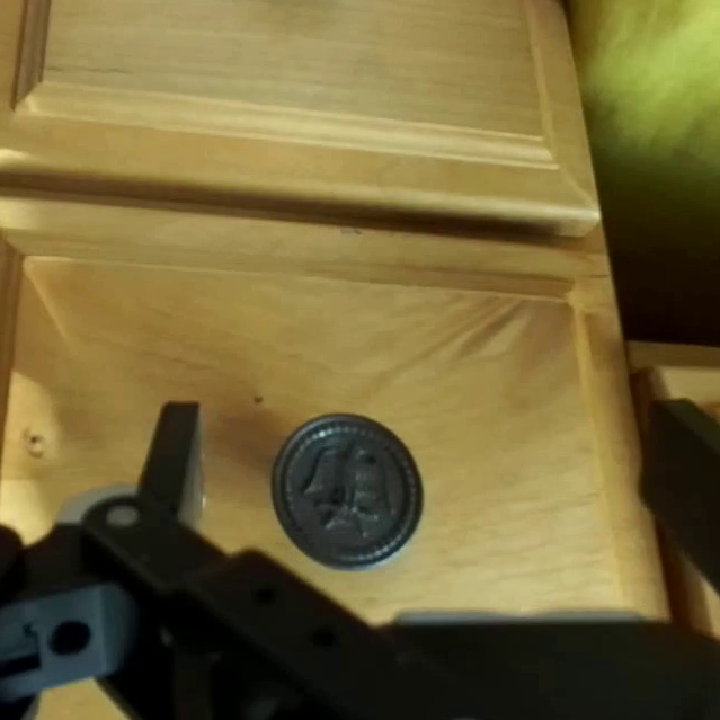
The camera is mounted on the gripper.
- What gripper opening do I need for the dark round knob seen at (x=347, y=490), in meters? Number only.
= 0.031
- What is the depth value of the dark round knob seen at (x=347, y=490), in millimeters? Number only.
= 163
